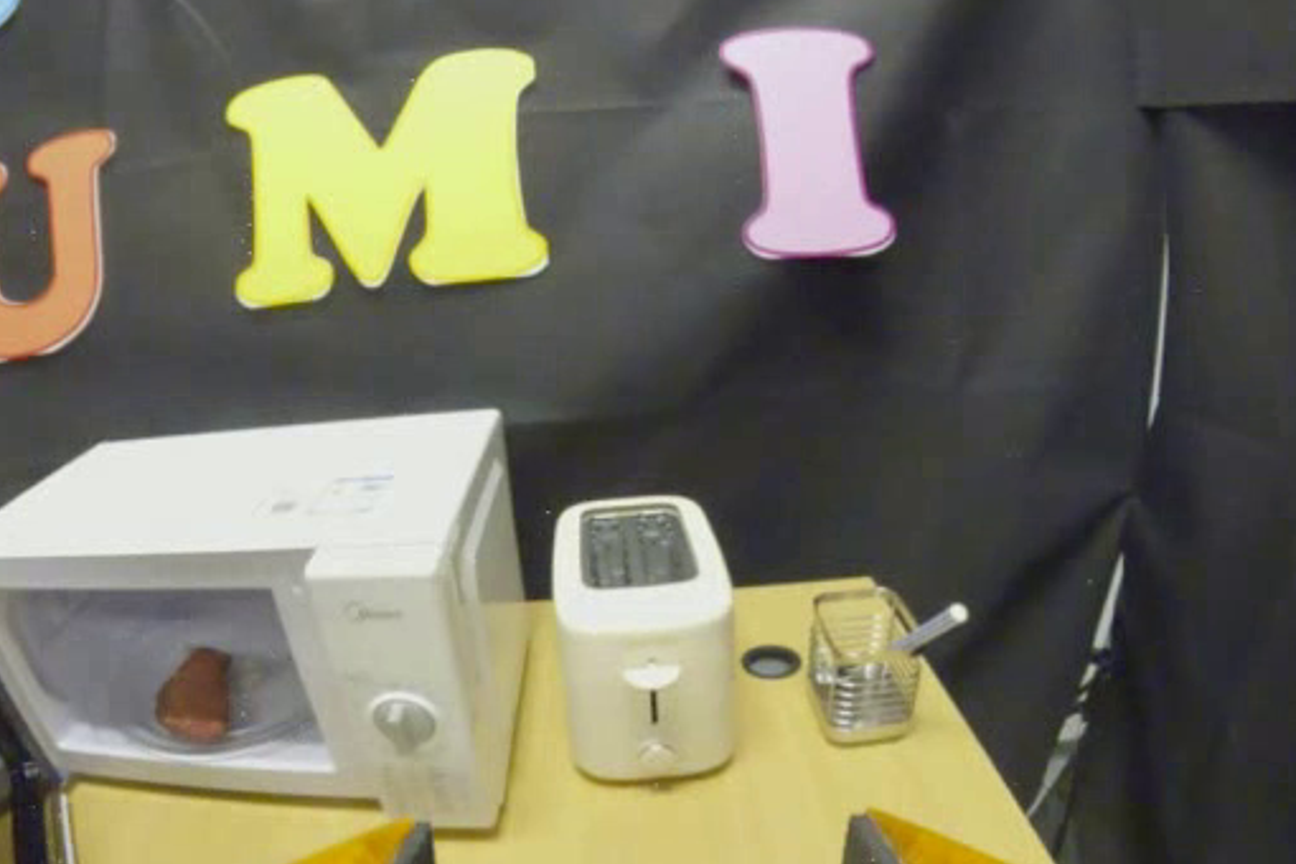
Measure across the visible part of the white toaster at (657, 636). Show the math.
Real span ≈ 11.2 cm
Edges: (561, 644), (731, 631)
Span in pixels = √((731 - 561)² + (644 - 631)²) = 170 px
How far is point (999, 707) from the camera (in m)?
1.014
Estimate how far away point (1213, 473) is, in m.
0.710
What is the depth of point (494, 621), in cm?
55.4
